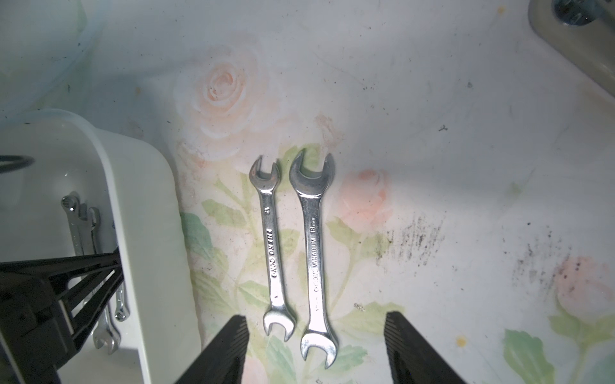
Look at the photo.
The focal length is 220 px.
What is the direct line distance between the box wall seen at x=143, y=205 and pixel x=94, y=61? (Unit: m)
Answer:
0.172 meters.
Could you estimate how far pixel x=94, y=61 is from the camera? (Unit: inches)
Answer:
8.5 inches.
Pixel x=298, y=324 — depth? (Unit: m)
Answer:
0.196 meters.
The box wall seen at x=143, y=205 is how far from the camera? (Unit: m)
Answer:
0.160 meters.
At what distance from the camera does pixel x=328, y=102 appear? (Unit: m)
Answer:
0.175 meters.
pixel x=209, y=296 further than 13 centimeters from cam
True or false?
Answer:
True.
